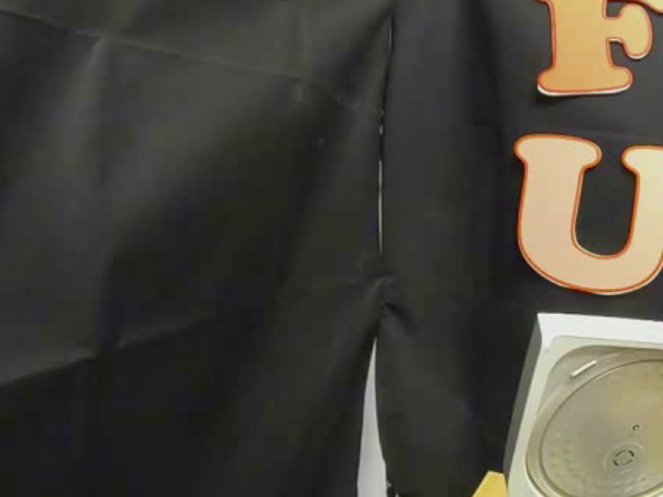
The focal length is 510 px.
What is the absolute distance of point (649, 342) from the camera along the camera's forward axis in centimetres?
32.2

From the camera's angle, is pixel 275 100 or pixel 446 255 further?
pixel 446 255

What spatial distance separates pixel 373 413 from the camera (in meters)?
1.08

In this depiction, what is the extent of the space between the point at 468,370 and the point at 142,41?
2.993 ft

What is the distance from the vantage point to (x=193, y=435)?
2.142 ft

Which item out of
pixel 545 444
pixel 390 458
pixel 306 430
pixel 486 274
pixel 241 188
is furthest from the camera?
pixel 390 458

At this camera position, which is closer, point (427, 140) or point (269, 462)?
point (269, 462)

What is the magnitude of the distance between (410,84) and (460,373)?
0.72m

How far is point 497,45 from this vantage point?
91.4 cm

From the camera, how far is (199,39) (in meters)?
0.62

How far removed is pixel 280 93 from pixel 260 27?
0.437ft

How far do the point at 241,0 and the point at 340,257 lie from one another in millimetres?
560

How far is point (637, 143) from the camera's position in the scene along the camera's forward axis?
29.19 inches

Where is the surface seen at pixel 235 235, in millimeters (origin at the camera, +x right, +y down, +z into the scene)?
(-143, -24, 725)

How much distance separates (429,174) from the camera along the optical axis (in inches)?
39.58

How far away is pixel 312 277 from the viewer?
88.7cm

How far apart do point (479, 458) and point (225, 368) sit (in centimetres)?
64.4

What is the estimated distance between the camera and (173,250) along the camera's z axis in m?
0.63

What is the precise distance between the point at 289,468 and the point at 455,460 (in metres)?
0.41

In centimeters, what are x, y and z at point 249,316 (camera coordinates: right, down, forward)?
(-13.0, 11.3, 75.5)

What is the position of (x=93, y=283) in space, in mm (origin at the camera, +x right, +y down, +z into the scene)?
(-280, 34, 531)

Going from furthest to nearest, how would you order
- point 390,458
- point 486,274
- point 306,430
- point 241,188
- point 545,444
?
point 390,458
point 486,274
point 306,430
point 241,188
point 545,444

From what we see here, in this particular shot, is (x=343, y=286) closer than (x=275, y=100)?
No
